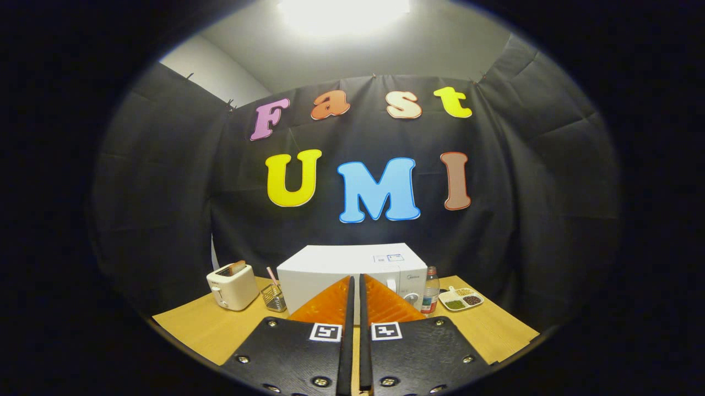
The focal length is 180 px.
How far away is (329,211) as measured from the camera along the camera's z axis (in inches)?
31.35

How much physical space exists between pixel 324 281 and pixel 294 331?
0.393 m

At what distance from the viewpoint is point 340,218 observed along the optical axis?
0.786m

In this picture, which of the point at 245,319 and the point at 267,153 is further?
the point at 267,153

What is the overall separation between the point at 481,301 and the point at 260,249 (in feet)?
3.424

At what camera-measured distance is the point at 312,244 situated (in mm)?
805

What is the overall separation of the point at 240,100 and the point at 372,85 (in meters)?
1.762

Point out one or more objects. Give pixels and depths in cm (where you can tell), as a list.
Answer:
- wooden table [193, 324]
- small divided dish [461, 300]: 48.6 cm
- bottle [430, 289]: 42.5 cm
- toaster [232, 286]: 43.7 cm
- wire basket [274, 298]
- microwave [353, 269]: 43.2 cm

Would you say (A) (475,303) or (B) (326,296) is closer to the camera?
(B) (326,296)

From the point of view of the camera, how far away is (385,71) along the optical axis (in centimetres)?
166.5

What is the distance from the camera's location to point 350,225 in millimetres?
780

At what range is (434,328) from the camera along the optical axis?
0.200ft

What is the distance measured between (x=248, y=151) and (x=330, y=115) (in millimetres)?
531

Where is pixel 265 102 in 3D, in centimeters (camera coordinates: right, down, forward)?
(-64.2, -81.8, 93.5)

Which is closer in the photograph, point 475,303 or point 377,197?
point 475,303

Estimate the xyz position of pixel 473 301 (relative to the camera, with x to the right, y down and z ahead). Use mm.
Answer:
(414, 393, 454)

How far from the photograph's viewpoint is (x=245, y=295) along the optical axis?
49.6 cm

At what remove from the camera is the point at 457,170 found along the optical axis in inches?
28.82
